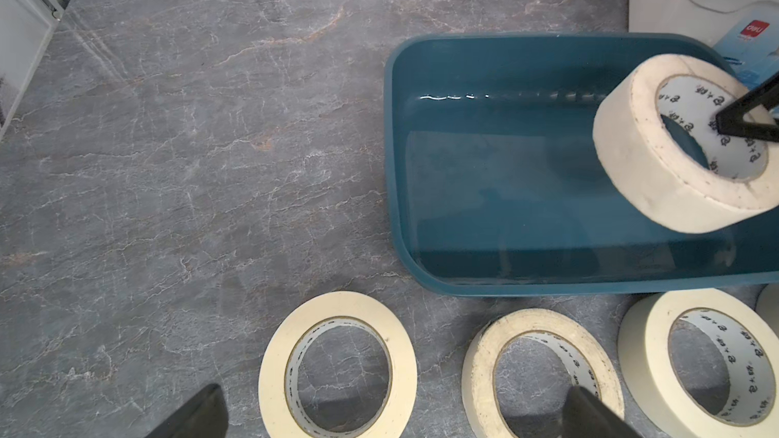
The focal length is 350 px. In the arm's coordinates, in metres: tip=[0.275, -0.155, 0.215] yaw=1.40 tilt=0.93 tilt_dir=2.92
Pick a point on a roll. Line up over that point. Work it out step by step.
Roll: pixel (691, 198)
Going straight down, the gripper lands at: (373, 394)
Error right in the image ≈ 0.192 m
Error up in the image ≈ 0.101 m
Image right, in the arm's axes = (cos(yaw), sin(yaw)) = (cos(1.40), sin(1.40)) = (0.170, 0.985)
Image up, in the arm's axes = (-sin(yaw), cos(yaw)) = (-0.985, 0.170)
Move = error right × image right + error up × image up = 0.192 × (0.170, 0.985) + 0.101 × (-0.985, 0.170) = (-0.067, 0.206) m
New position = tip + move = (0.275, -0.155) + (-0.067, 0.206) = (0.208, 0.051) m
Length of the move = √((-0.067)² + 0.206²) = 0.217 m
Lined up to begin with (within 0.02 m)? 0.217 ≥ 0.02, so no
